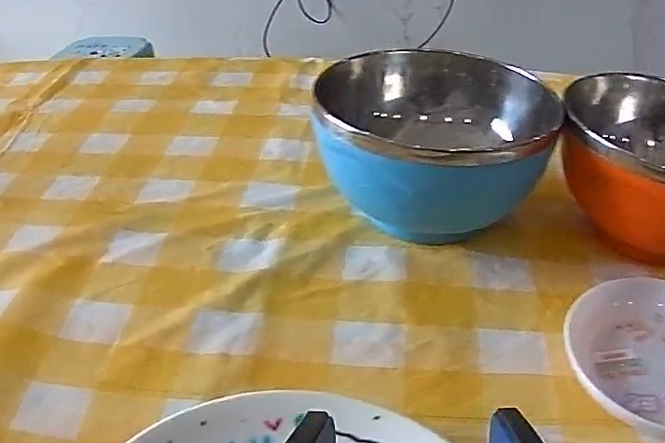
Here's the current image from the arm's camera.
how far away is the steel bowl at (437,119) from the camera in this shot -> about 37.3 centimeters
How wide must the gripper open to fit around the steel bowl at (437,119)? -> about 10.8 centimeters
